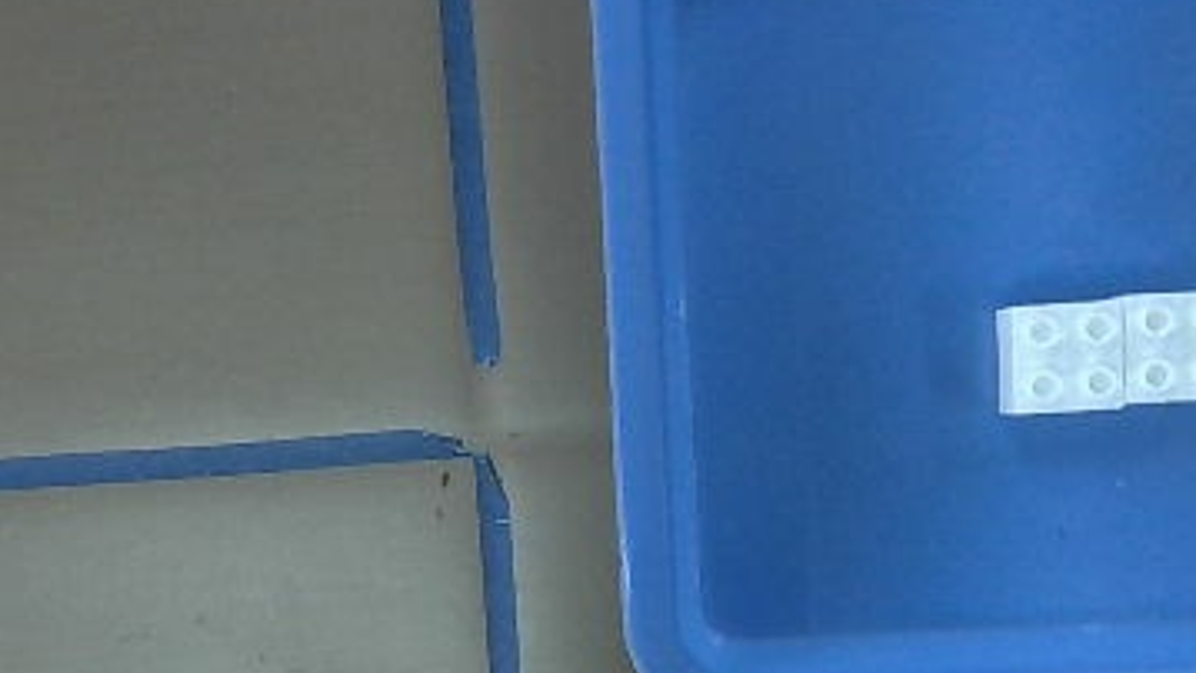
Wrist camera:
At what distance from the camera does the white block seen at (1057, 354) appear? No need to be exact. Reply in plain English.
Along the camera's viewing axis, the white block seen at (1057, 354) is 46 centimetres out.
Planning a pinch grasp on the white block seen at (1057, 354): how wide is it? No need to be exact. Reply in plain English.
A grasp on the white block seen at (1057, 354) requires a jaw opening of about 4 centimetres.
